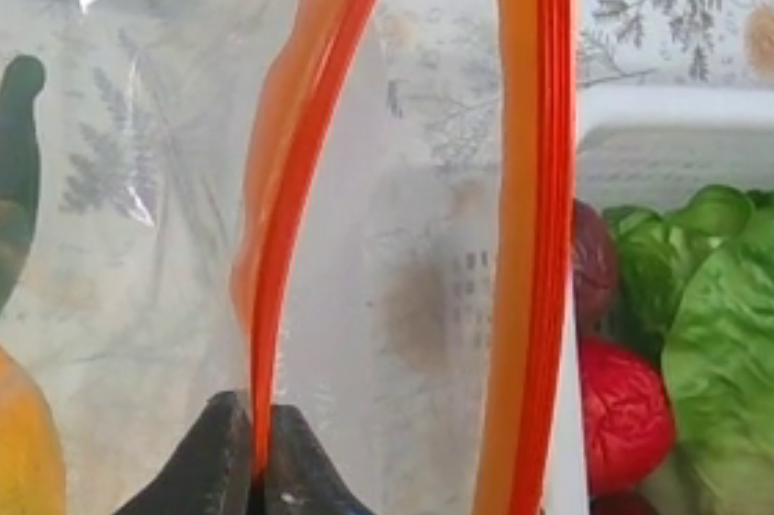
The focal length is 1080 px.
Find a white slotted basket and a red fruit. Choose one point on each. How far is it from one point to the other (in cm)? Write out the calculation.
White slotted basket: at (654, 147), depth ≈ 40.3 cm
Red fruit: at (629, 422), depth ≈ 41.1 cm
Offset in the image plane ≈ 10.4 cm
Depth offset = 41.1 - 40.3 = 0.8 cm
Straight-line distance = √(offset in the image plane² + depth offset²) = √(10.4² + 0.8²) = 10.4 cm
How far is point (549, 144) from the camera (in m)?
0.14
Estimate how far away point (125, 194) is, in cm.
36.6
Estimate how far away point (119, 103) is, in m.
0.36
